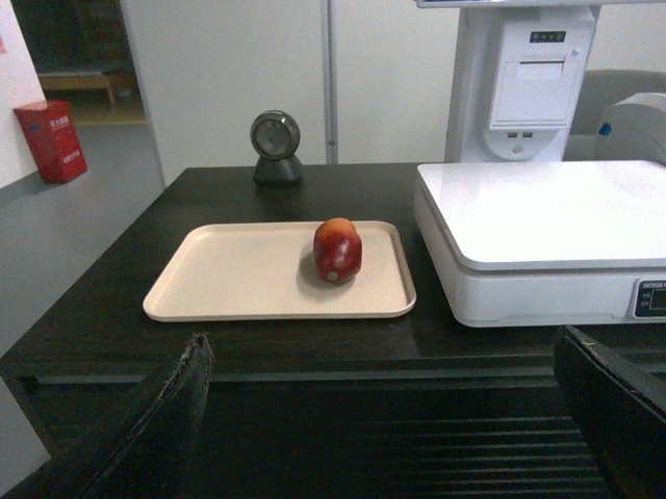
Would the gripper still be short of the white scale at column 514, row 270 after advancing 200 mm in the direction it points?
yes

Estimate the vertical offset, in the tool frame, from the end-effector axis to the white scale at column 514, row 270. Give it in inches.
The up/down move of the end effector in its own frame that lines it up with the white scale at column 514, row 270 is 5.4 in down.

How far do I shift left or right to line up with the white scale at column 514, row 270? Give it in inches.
6.0 in right to line up with the white scale at column 514, row 270.

